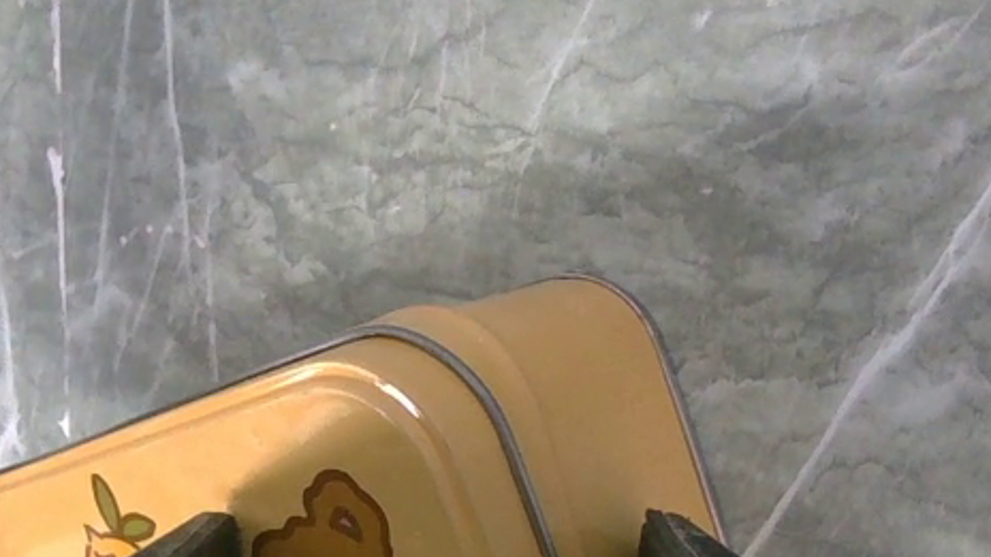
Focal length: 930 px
Input: Is the gap between the fingertips and the tin at 443,459 smaller than 0.5 inches?
Output: No
